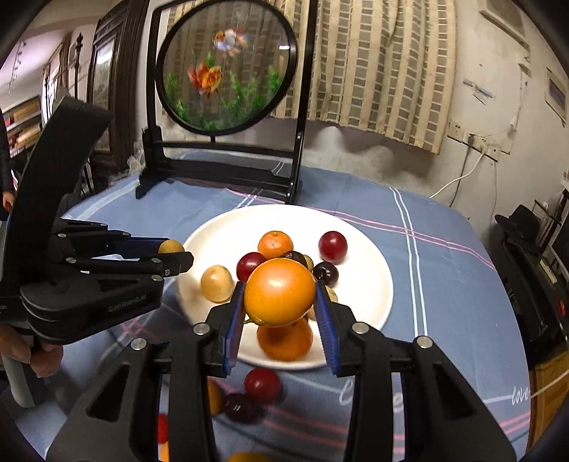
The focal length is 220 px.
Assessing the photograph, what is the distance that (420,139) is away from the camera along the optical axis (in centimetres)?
68.2

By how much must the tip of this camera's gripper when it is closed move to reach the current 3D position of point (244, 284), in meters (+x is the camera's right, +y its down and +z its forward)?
(-0.021, -0.008, -0.014)

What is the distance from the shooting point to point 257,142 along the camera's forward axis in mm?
1033

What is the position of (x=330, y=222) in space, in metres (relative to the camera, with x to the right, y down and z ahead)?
(0.074, -0.014, 0.328)

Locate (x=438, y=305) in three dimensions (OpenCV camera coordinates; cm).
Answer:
(20.7, 9.7, 22.2)

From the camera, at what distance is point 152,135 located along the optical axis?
1.306ft

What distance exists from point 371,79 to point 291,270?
87.8cm

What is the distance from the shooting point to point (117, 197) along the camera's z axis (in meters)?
0.39

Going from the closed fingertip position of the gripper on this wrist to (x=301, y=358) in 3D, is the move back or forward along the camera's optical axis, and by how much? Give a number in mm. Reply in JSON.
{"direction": "forward", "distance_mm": 26}

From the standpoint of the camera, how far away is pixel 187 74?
313 millimetres

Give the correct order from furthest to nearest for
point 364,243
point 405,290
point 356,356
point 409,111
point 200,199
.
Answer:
point 409,111 → point 200,199 → point 364,243 → point 405,290 → point 356,356

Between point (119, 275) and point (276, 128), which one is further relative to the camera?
point (276, 128)

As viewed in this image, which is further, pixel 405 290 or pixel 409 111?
pixel 409 111

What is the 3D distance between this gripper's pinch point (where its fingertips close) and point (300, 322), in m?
0.05

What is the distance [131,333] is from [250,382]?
0.14m

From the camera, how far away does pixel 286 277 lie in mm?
104

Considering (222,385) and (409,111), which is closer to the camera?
(222,385)

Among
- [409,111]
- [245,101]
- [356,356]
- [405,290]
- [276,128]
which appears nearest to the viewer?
[356,356]

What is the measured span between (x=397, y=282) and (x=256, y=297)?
0.761 ft

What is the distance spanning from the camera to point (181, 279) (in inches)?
8.42

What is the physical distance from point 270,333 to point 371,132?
0.89 m

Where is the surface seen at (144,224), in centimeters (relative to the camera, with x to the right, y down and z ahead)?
(-24.0, -1.3, 32.8)

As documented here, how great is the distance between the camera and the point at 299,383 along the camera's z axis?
16.2 centimetres

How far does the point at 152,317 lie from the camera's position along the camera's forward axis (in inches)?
7.77

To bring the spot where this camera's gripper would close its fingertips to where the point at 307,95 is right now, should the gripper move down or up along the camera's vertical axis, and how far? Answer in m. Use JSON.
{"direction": "up", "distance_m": 0.256}

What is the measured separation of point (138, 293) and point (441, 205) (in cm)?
61.0

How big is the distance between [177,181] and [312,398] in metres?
0.50
